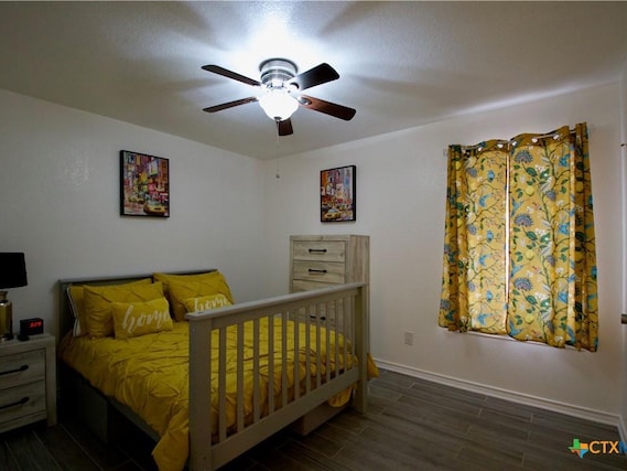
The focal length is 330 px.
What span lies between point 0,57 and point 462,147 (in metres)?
3.25

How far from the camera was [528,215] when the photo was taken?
2.48 metres

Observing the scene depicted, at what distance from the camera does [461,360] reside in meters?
2.83

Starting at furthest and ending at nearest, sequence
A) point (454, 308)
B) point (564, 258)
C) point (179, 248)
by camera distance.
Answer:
point (179, 248) → point (454, 308) → point (564, 258)

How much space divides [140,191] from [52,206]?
0.69 m

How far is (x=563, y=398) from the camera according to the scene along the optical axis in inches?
94.2

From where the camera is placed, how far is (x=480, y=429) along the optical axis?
220 cm

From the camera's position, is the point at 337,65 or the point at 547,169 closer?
the point at 337,65

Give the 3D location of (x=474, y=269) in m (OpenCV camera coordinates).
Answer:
(1.33, 0.28, 2.72)

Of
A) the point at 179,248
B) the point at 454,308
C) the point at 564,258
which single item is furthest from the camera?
the point at 179,248

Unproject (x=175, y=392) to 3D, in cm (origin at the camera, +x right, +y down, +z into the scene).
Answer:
(-67, 76, 159)

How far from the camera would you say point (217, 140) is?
351cm

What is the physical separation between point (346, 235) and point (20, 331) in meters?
2.65

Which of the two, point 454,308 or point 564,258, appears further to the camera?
point 454,308

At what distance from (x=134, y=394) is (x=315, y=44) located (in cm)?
212

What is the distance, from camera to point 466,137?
284 cm

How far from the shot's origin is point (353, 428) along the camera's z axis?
2.21 meters

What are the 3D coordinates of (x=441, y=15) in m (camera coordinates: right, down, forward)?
(0.61, -1.05, 1.58)

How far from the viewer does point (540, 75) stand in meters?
2.15

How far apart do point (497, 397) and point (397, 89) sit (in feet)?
8.21

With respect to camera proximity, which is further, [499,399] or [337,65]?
[499,399]

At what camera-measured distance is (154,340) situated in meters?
2.34

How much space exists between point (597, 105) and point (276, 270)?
11.1ft
